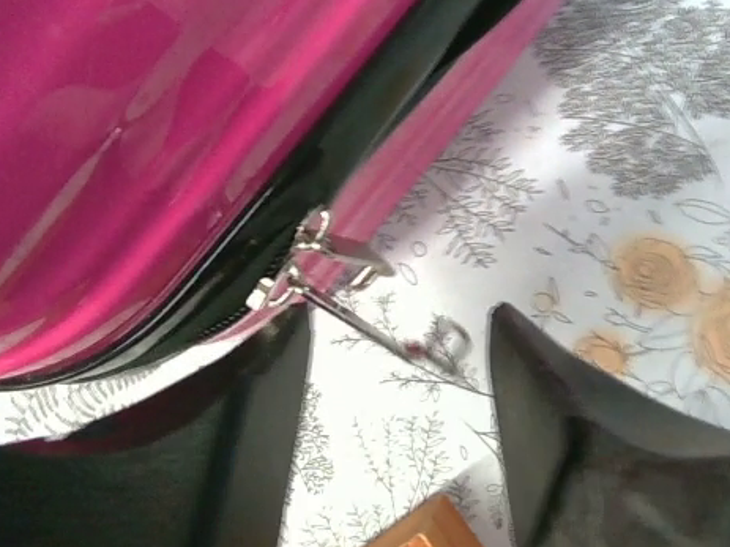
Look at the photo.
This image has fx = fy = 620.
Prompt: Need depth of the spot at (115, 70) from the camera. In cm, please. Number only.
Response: 9.3

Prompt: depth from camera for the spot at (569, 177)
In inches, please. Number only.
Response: 9.6

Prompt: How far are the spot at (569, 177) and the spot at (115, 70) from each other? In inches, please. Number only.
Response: 7.6

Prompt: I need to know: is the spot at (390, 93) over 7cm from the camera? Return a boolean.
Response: true

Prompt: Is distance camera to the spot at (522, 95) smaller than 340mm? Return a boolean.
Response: true

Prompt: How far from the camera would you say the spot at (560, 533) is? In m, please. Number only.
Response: 0.082

